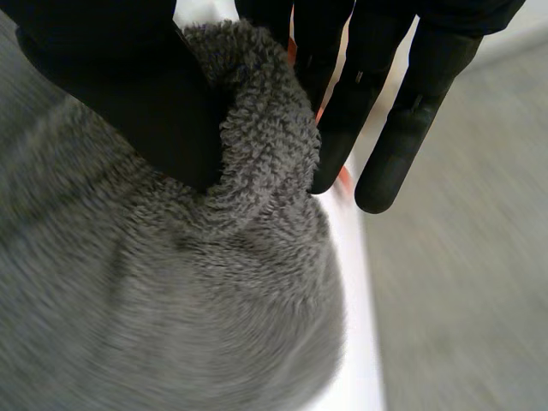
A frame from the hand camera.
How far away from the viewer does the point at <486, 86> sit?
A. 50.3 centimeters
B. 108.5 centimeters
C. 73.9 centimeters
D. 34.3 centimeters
C
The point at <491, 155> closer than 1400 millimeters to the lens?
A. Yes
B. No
A
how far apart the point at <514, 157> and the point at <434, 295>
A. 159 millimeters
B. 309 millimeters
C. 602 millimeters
B
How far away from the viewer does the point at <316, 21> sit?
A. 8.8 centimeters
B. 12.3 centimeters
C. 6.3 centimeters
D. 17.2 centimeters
B
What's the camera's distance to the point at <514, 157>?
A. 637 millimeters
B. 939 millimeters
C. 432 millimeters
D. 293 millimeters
A
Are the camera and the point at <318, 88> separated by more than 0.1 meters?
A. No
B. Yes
B
